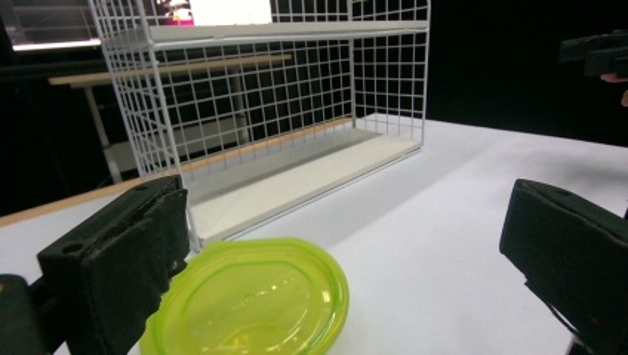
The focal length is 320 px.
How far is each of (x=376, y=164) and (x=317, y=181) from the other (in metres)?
0.10

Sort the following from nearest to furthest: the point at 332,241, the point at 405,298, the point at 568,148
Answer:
the point at 405,298 < the point at 332,241 < the point at 568,148

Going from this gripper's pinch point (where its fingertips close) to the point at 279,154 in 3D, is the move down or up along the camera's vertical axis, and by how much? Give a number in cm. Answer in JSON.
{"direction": "up", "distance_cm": 4.5}

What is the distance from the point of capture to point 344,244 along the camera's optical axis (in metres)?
0.31

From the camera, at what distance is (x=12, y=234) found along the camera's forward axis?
14.56 inches

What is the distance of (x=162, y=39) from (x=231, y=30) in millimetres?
60

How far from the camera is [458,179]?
42.9 centimetres

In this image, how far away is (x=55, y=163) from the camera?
1352 millimetres

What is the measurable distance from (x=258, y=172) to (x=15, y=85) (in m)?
1.37

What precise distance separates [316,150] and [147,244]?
0.47 metres

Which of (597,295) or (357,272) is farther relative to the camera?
(357,272)

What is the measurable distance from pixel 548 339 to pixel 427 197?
0.20 m

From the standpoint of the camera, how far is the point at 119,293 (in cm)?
6.1

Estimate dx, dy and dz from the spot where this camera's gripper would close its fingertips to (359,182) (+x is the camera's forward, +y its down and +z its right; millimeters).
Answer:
(326, -1, 52)

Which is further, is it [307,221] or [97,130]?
[97,130]

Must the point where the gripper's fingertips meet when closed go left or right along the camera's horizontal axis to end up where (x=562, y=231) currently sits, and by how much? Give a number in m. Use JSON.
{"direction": "right", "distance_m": 0.046}

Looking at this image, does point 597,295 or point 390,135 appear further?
point 390,135

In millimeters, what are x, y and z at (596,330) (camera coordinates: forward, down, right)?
(65, 31, 58)

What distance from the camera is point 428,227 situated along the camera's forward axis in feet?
1.09

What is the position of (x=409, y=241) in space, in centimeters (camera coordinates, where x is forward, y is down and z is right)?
(31.1, 6.2, 9.2)

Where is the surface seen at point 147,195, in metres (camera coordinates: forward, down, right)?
(0.076, 0.004, -0.039)

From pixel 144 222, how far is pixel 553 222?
92 millimetres

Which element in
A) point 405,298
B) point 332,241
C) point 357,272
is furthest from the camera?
point 332,241

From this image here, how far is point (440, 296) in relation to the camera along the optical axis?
244 mm

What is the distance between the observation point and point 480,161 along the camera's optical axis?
0.48 m

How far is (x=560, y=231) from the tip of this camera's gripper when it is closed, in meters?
0.06

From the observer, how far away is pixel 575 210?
0.07m
